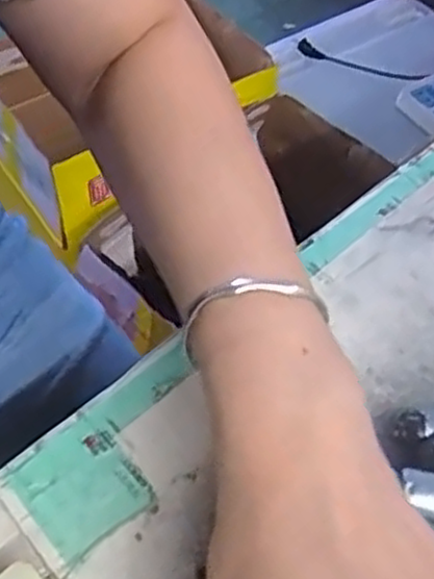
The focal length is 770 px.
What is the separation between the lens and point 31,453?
11.70 inches

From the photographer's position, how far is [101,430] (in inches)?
12.04

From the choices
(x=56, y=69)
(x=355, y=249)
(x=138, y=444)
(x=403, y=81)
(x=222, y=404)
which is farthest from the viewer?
(x=403, y=81)

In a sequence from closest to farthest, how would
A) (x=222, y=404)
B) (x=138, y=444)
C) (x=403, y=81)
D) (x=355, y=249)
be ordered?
(x=222, y=404) < (x=138, y=444) < (x=355, y=249) < (x=403, y=81)

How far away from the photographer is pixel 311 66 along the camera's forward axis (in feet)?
3.421

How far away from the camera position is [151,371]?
320 millimetres

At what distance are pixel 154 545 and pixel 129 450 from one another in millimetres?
36

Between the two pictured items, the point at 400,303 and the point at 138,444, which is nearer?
the point at 138,444

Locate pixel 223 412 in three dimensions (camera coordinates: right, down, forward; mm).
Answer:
(1, 39, 252)

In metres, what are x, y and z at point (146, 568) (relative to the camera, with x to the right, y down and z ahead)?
(-0.026, 0.097, 0.280)

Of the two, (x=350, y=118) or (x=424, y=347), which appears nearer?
(x=424, y=347)

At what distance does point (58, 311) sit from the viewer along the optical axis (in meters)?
0.465

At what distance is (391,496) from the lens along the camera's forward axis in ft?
0.801

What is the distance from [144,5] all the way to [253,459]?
19.3 cm

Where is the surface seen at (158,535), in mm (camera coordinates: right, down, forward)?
(-22, 88, 287)

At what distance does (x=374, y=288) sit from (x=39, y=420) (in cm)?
20.9

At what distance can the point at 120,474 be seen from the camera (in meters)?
0.298

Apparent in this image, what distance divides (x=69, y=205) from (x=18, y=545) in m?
0.529

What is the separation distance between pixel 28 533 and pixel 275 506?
105mm

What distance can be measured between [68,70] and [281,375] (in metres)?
0.173

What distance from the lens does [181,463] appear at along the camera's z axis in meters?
0.304

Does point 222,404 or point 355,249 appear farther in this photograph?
point 355,249

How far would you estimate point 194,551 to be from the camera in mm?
285
